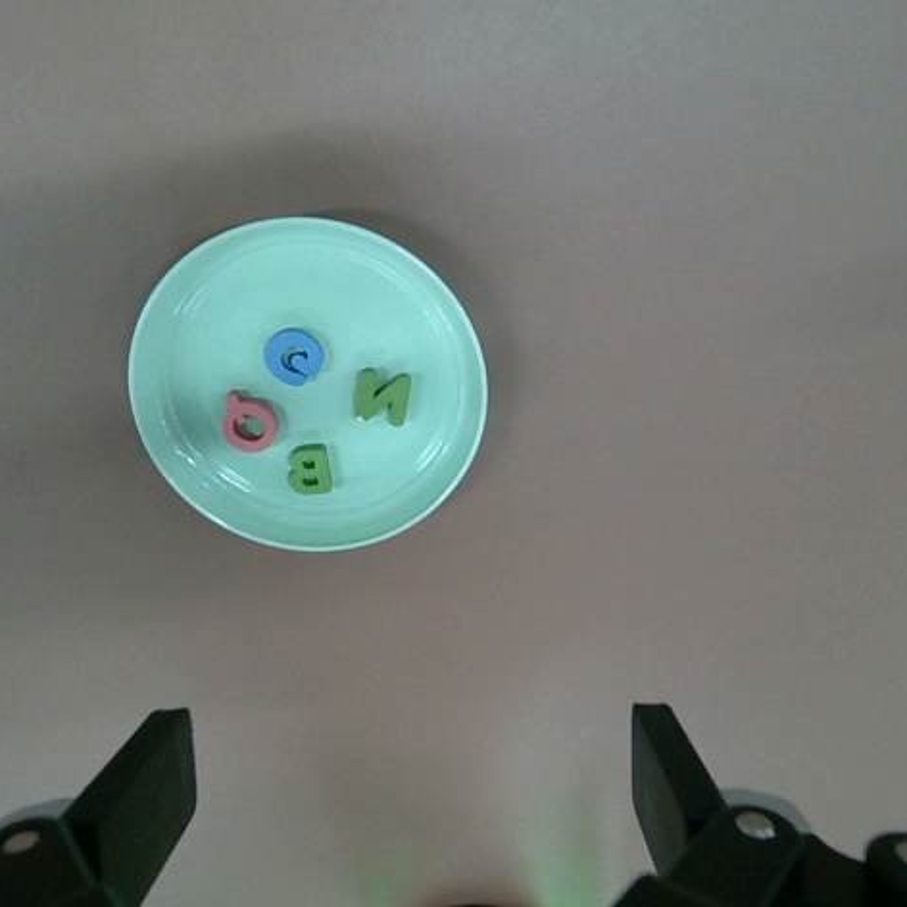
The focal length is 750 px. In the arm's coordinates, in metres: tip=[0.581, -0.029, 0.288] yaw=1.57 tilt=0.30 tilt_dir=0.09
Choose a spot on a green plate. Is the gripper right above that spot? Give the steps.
Green plate: at (410, 302)
Going straight down, the gripper lands at: (423, 348)
Offset right in the picture ≈ -0.006 m
Offset up in the picture ≈ 0.027 m
Picture right, in the arm's axes = (cos(yaw), sin(yaw)) = (cos(1.57), sin(1.57)) = (0.001, 1.000)
Picture up, in the arm's axes = (-sin(yaw), cos(yaw)) = (-1.000, 0.001)
Move = offset right × picture right + offset up × picture up = -0.006 × (0.001, 1.000) + 0.027 × (-1.000, 0.001) = (-0.027, -0.006) m
Target = tip + move = (0.581, -0.029) + (-0.027, -0.006) = (0.554, -0.035) m
Distance to move = √((-0.027)² + (-0.006)²) = 0.028 m
Lined up (within 0.02 m)? 0.028 ≥ 0.02, so no
